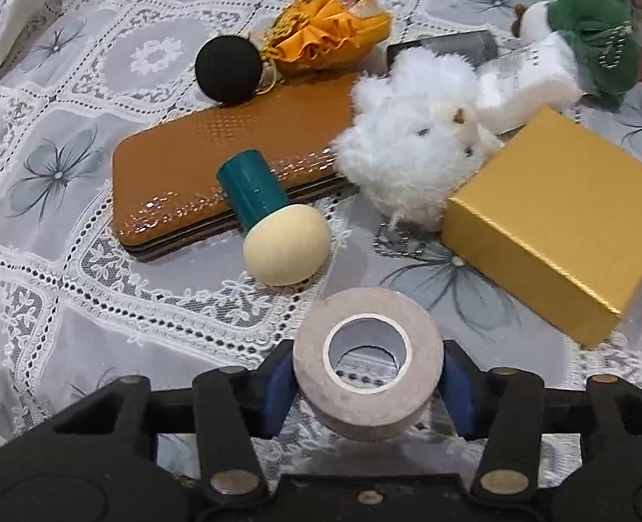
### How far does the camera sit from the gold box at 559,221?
I'd say 6.4 inches.

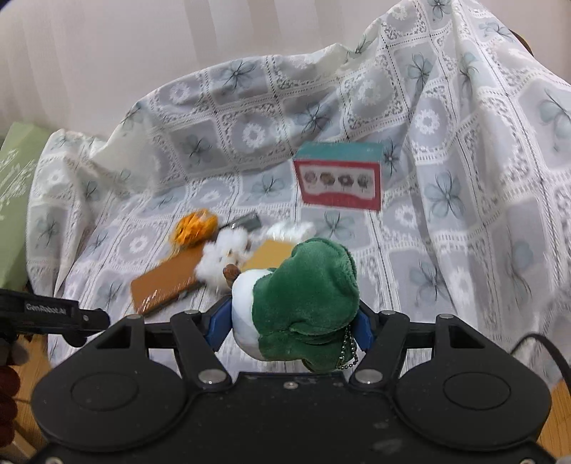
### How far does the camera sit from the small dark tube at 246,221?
I'd say 16.6 inches.

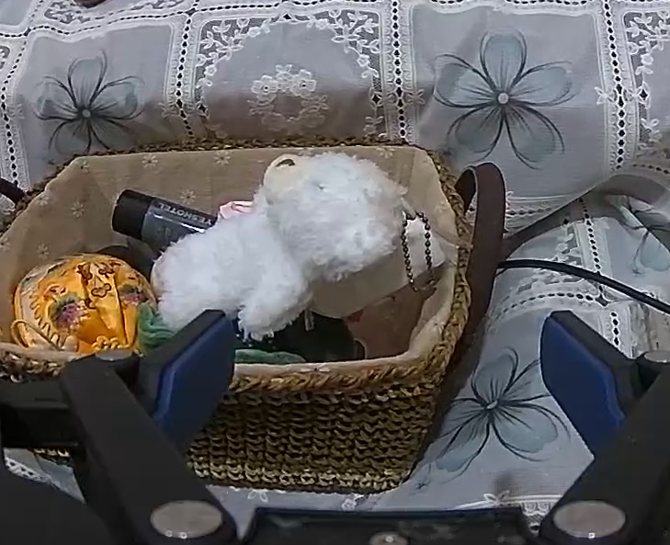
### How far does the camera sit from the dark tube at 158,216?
I'd say 15.0 inches.

